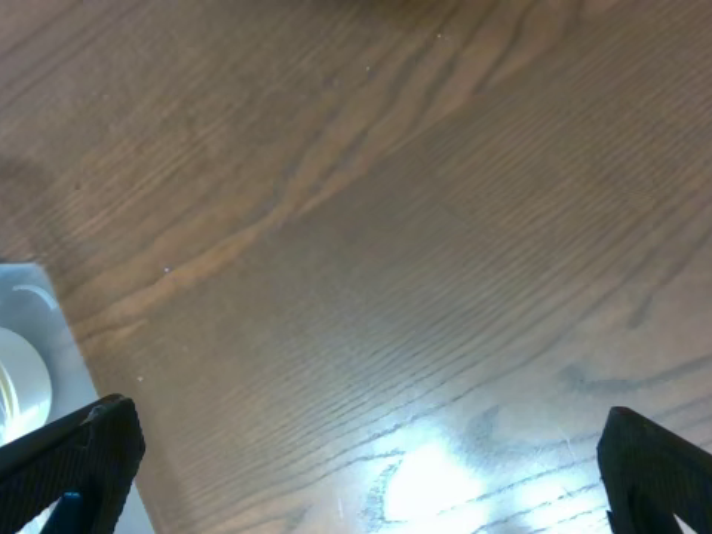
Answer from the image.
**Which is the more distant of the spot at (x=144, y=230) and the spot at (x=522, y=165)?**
the spot at (x=144, y=230)

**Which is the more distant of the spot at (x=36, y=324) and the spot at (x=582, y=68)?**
the spot at (x=36, y=324)

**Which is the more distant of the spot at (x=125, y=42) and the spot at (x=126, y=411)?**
the spot at (x=125, y=42)

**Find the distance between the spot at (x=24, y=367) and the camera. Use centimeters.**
32.0 cm

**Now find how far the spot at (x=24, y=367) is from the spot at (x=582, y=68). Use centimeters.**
40.6 cm

